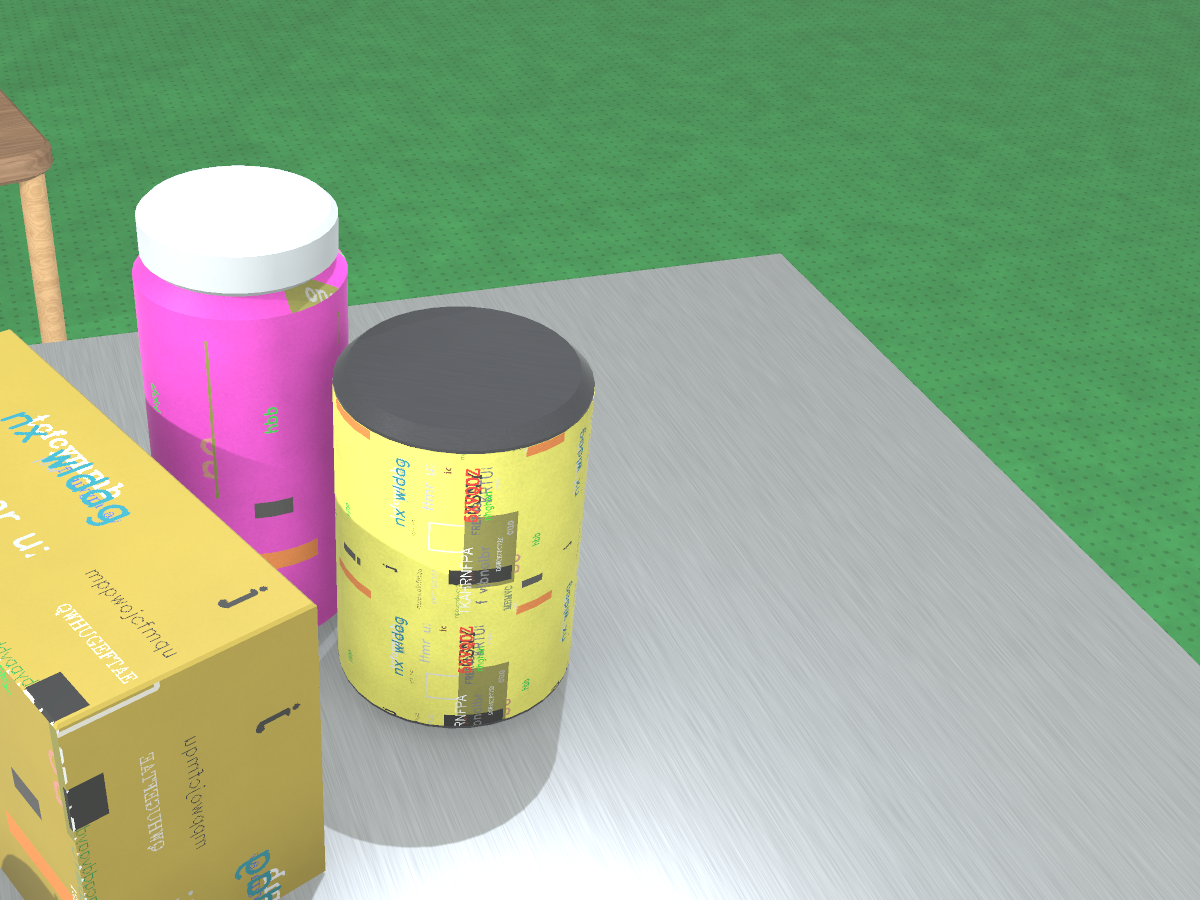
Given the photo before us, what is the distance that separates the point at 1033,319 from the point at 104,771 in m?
2.31

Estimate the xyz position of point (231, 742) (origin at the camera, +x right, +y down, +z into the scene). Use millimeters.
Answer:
(-88, 70, 365)

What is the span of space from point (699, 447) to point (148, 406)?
0.757 feet

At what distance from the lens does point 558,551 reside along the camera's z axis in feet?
1.45

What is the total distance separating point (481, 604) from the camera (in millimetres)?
434

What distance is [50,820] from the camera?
1.160 ft

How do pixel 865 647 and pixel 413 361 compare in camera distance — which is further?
pixel 865 647

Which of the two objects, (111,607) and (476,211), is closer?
(111,607)

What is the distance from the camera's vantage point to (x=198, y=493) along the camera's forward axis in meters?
0.45

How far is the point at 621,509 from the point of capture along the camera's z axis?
565 millimetres

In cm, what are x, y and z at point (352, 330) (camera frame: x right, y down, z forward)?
(-10.6, -5.1, 65.5)

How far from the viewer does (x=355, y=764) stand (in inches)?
17.75

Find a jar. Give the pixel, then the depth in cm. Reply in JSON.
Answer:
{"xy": [247, 356], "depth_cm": 42.2}

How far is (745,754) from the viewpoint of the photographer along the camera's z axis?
467 mm

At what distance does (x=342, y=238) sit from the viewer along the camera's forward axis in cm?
252.2

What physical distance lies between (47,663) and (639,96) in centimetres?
291.3

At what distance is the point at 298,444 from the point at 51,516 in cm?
8.3
